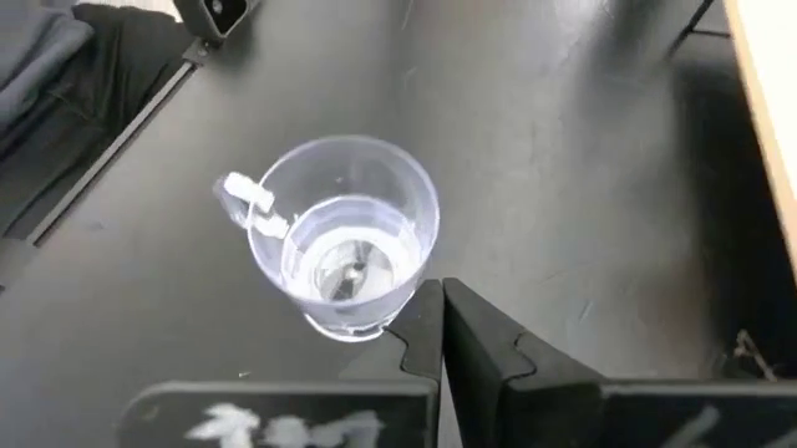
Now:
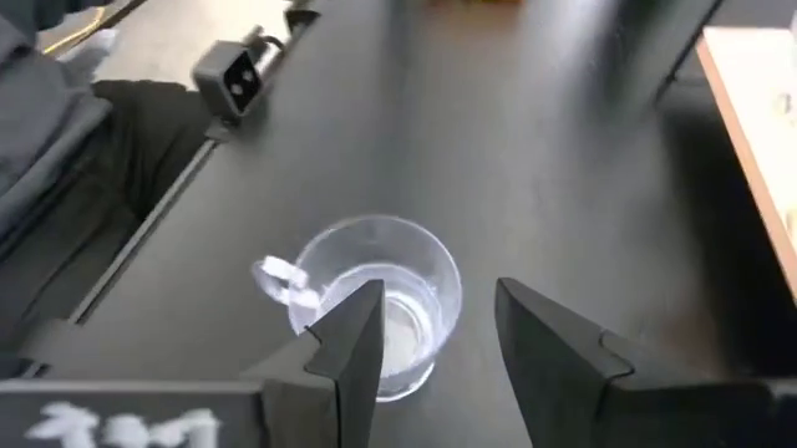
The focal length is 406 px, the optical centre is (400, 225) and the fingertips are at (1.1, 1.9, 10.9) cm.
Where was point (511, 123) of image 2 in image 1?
[512, 68]
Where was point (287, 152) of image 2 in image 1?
[270, 82]
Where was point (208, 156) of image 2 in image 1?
[184, 79]
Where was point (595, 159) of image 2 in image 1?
[599, 112]
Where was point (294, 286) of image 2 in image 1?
[257, 209]
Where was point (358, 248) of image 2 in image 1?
[333, 177]
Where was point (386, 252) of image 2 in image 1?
[364, 184]
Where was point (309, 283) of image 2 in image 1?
[274, 206]
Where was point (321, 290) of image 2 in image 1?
[292, 219]
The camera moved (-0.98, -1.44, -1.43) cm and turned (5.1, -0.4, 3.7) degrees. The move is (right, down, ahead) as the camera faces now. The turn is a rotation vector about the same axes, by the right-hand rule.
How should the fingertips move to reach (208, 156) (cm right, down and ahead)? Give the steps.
Match in image 1: (184, 79)
Lens distortion: small
Without the rotation = (184, 79) rotated by (-5.1, 0.4, -3.7) degrees = (186, 133)
Parallax in y = 133 - 156 = -23 px
Pixels from centre = 133 - 225 = -92 px
Depth = (focal length * move down - pixels from centre * move ahead) / parallax = (406 * (-1.44) - (-92) * (-1.43)) / (-23) = (-584.64 - 131.56) / (-23) = -716.2 / (-23) = 31.1 cm
Right of the camera: about -14.9 cm
Down from the camera: about -5.4 cm
Offset = (right, down, depth) - fingertips = (-14.9, -5.4, 31.1) - (1.1, 1.9, 10.9) = (-16.0, -7.3, 20.2) cm
Is that point where the fingertips would close? no
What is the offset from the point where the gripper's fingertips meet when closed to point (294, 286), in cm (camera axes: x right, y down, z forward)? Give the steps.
Match in image 1: (257, 209)
Lens distortion: small
Without the rotation = (257, 209) rotated by (-5.1, 0.4, -3.7) degrees = (260, 254)
Parallax in x = 260 - 294 = -34 px
Pixels from centre = 260 - 400 = -140 px
Depth = (focal length * move right - pixels from centre * move ahead) / parallax = (406 * (-0.98) - (-140) * (-1.43)) / (-34) = (-397.88 - 200.2) / (-34) = -598.08 / (-34) = 17.6 cm
Right of the camera = (x - centre x) * depth / focal length = (294 - 400) * 17.6 / 406 = -4.6 cm
Down from the camera = (y - centre y) * depth / focal length = (286 - 225) * 17.6 / 406 = 2.6 cm
Offset = (right, down, depth) - fingertips = (-4.6, 2.6, 17.6) - (1.1, 1.9, 10.9) = (-5.7, 0.7, 6.7) cm
Is that point where the fingertips would close? no
